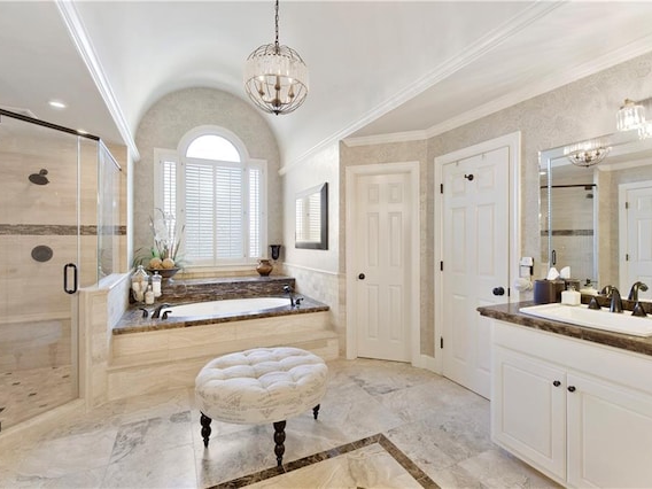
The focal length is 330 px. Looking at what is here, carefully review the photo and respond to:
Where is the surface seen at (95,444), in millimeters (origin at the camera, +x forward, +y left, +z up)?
(2155, 1476, -1286)

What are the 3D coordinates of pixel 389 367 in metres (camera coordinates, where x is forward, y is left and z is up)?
(3.38, -0.66, -1.26)

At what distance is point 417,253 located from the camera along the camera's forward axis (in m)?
3.37

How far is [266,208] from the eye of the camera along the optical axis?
17.2 feet

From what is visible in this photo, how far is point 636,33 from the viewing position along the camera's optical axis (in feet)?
5.58

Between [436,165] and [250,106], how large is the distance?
322cm

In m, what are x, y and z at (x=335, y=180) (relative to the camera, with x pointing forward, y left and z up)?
(3.66, -0.11, 0.71)

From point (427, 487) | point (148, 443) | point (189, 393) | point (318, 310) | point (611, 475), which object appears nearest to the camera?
point (611, 475)

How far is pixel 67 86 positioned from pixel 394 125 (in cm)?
255

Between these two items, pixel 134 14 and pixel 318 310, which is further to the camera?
pixel 318 310

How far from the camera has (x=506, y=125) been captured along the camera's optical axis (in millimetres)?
2521

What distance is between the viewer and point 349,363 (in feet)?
11.5

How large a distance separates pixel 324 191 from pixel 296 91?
119cm

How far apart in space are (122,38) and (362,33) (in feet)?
5.79

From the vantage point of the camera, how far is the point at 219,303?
4.31m

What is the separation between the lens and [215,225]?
4982mm

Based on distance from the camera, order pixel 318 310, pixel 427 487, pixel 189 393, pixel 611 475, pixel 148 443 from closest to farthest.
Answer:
1. pixel 611 475
2. pixel 427 487
3. pixel 148 443
4. pixel 189 393
5. pixel 318 310

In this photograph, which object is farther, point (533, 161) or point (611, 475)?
point (533, 161)

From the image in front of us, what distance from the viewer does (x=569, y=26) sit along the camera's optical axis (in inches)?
66.3

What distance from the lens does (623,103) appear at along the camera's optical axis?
6.05ft

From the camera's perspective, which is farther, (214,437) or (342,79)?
(342,79)

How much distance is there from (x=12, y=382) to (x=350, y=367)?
2.89m

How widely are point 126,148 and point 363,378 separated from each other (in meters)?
3.55
